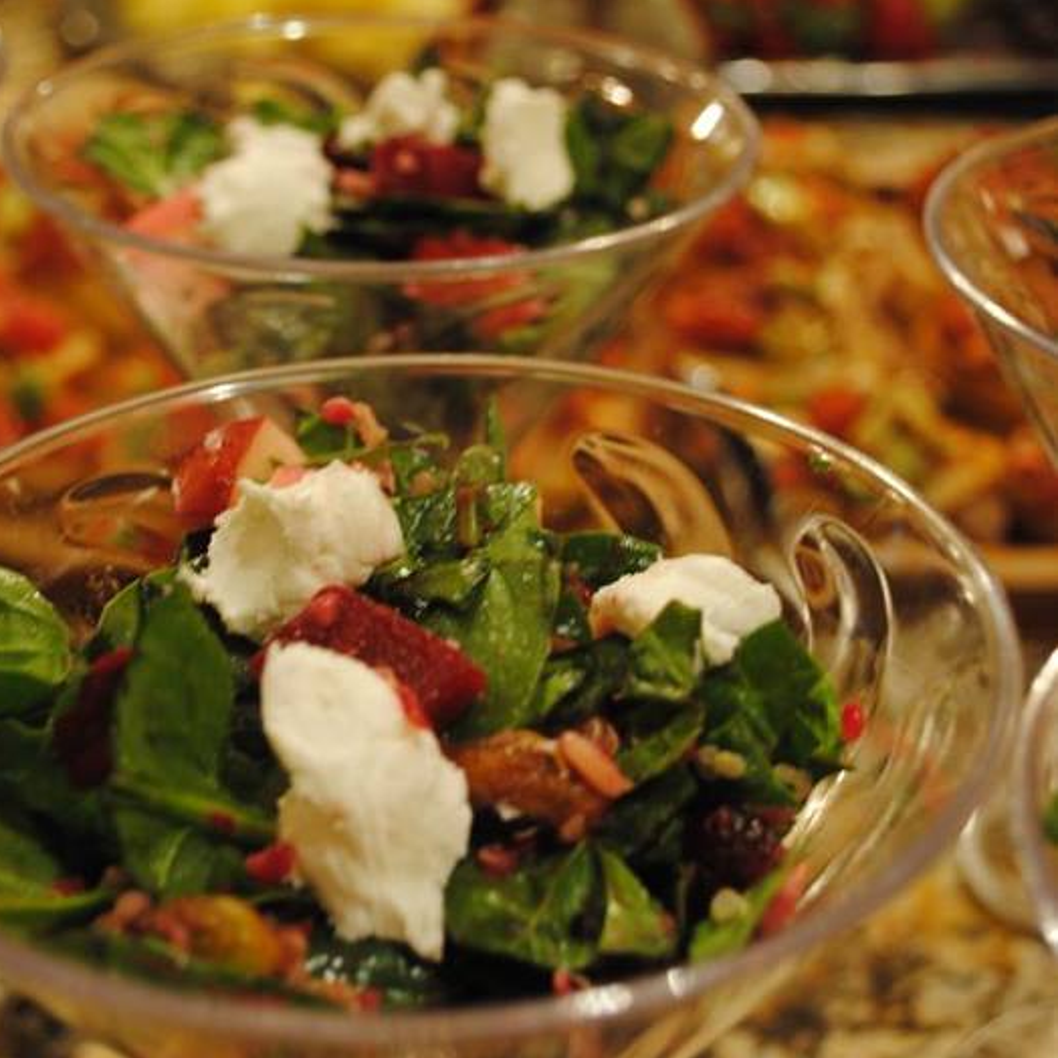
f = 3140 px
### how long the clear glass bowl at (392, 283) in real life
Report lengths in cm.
I'd put the clear glass bowl at (392, 283) at 10.6 cm.

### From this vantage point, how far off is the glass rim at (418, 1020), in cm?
29.4 cm from the camera.

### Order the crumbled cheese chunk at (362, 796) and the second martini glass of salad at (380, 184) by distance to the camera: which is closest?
The crumbled cheese chunk, it seems.

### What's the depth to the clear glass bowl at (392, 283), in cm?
Estimated at 43.3 cm.

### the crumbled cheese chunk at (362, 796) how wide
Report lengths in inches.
Somewhere near 0.7 in.

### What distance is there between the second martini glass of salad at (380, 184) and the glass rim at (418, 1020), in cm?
Looks like 19.3 cm.

